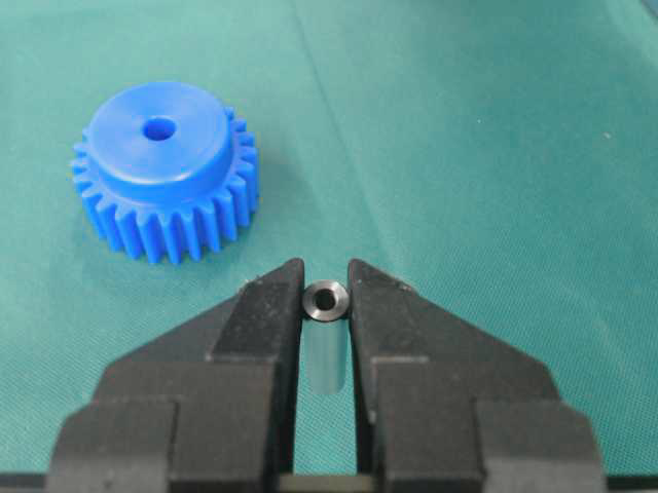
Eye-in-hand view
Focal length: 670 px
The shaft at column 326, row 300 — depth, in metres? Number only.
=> 0.144
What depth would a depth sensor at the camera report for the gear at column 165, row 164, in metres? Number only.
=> 0.269
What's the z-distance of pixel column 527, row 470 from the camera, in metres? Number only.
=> 0.079
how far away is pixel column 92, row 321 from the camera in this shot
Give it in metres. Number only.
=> 0.277
